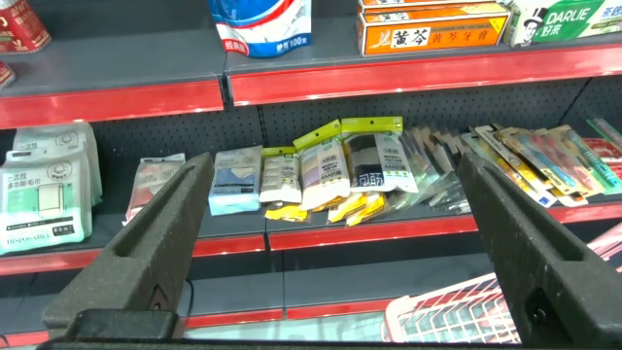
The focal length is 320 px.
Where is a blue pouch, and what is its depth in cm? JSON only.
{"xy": [263, 21], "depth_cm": 39.4}
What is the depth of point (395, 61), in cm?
40.2
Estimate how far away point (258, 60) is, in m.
0.421
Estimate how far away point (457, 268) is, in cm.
105.7
